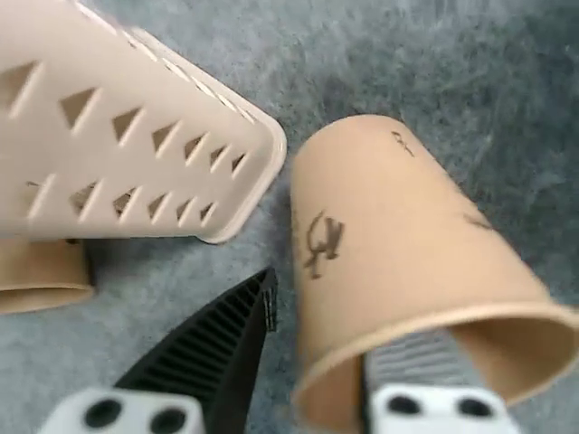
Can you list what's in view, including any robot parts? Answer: Two tan cups, a pale slotted basket, gripper fingers, a grey surface
Of the two, pixel (421, 97) and the basket at (136, 155), which is closest to the camera? Reply in plain English. Answer: Closer: the basket at (136, 155)
Estimate the distance that separates pixel (23, 240) and the basket at (136, 155). Answer in centimeters. Reply in plain English. Answer: About 12.0cm, straight-line.
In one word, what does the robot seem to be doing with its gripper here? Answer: Grasping
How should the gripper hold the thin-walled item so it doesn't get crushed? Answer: Pinch its wall gently
What distance is pixel (23, 53) from the camera at, in centimeters? Reply in plain English. Answer: The camera is 8.8cm from pixel (23, 53).
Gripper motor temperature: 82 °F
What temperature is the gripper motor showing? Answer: 82 °F
